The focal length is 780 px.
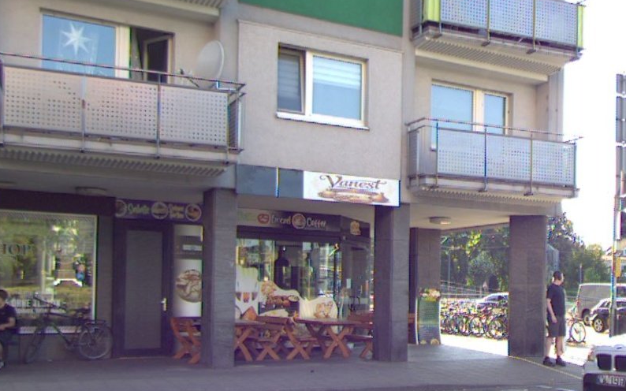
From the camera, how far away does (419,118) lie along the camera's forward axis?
16.4m

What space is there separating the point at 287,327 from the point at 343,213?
3.25 meters

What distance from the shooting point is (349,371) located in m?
12.8

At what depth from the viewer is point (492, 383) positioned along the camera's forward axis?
12.4 metres

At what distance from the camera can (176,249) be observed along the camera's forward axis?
16.7m

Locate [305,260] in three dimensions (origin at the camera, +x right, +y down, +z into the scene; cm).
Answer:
(-17, 175, 2203)

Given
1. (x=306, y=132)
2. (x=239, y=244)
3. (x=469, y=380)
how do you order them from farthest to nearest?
(x=239, y=244) > (x=306, y=132) > (x=469, y=380)

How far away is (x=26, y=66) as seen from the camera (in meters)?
12.5

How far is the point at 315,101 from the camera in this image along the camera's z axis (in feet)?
50.2

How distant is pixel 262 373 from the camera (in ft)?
41.1

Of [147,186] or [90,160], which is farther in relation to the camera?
[147,186]

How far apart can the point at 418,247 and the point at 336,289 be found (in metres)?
3.74

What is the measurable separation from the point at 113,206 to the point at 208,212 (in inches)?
117

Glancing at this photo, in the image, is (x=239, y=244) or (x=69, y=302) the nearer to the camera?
(x=69, y=302)

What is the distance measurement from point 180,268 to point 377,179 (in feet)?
15.0

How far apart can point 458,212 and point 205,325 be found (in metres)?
7.16

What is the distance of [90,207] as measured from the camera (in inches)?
633

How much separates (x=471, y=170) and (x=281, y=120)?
3.84 meters

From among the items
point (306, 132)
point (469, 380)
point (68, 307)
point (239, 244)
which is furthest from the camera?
point (239, 244)

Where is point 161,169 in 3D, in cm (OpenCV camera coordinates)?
(-250, -39, 1377)

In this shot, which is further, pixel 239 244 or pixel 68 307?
pixel 239 244

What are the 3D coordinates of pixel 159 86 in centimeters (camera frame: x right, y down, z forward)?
(-233, -161, 1294)

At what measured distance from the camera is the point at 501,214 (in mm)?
18434
